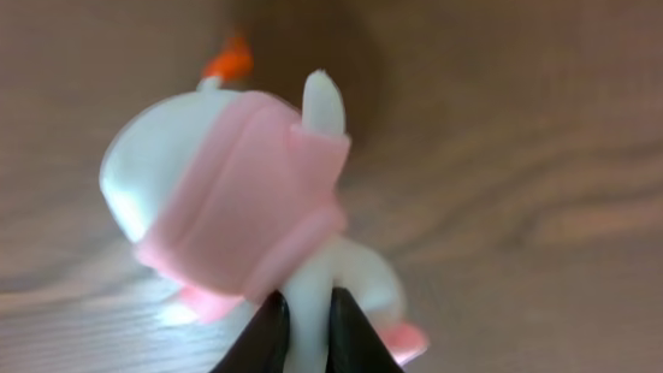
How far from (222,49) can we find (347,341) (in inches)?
5.10

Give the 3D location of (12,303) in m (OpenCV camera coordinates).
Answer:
(-0.155, 0.057, 0.181)

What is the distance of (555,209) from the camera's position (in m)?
0.190

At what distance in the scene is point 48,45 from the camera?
15.0 cm

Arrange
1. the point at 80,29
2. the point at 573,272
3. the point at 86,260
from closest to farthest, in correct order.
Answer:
the point at 80,29
the point at 86,260
the point at 573,272

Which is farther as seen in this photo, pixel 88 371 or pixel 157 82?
pixel 88 371

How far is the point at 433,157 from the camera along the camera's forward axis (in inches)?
7.00

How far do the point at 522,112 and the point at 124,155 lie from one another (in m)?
0.160

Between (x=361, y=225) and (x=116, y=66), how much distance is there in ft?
0.417

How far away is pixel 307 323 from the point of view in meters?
0.086

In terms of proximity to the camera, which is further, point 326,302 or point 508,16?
point 508,16

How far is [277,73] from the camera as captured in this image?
0.162m

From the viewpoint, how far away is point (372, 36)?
0.529ft

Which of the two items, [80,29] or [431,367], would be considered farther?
[431,367]

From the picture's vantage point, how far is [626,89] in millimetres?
177

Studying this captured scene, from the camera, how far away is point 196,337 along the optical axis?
0.194 metres

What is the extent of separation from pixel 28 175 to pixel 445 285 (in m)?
0.201

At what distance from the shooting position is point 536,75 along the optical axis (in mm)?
171

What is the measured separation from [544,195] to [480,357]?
0.091 metres

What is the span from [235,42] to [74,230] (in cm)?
11.4

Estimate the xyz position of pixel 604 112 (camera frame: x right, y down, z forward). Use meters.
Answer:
(0.121, -0.033, 0.179)

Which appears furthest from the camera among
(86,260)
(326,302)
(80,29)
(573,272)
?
(573,272)

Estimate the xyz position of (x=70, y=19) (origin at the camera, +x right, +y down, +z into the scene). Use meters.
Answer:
(-0.106, -0.067, 0.148)
